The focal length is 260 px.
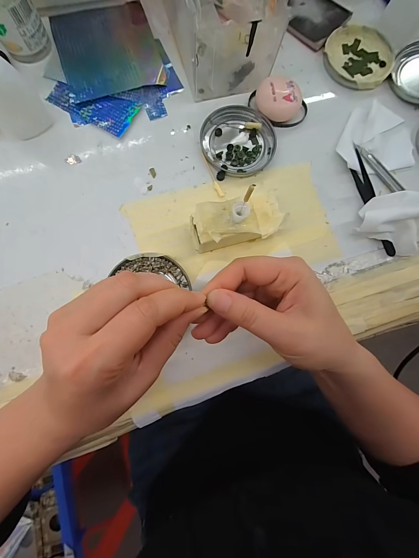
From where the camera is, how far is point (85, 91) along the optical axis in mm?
272

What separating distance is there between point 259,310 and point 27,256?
0.227m

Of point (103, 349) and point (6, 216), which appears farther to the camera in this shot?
point (6, 216)

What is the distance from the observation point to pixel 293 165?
0.279 meters

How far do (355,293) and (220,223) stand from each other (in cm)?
15.4

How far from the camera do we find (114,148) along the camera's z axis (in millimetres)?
269

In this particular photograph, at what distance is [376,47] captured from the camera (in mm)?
305

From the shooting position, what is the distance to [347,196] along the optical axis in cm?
27.5

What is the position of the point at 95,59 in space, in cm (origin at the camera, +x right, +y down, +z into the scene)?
(-12.4, -24.0, 28.0)

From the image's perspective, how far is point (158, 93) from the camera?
28.1 centimetres

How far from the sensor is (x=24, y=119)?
0.821 ft

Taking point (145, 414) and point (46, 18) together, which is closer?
point (145, 414)

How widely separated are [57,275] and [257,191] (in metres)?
0.205

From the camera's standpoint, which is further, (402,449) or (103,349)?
(402,449)

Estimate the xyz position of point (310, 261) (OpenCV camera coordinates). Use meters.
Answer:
(0.104, -0.018, 0.262)

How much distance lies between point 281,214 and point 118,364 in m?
0.182

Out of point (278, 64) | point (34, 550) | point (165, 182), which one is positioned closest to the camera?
point (165, 182)

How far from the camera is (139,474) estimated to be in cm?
36.7

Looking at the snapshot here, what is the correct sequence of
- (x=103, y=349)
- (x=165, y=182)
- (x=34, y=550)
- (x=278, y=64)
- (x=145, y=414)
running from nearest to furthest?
1. (x=103, y=349)
2. (x=145, y=414)
3. (x=165, y=182)
4. (x=278, y=64)
5. (x=34, y=550)

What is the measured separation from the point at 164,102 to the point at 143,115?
0.029 meters

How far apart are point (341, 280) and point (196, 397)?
18.4cm

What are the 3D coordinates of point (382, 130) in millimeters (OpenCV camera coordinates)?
(190, -164, 282)

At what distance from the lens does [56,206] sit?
256mm
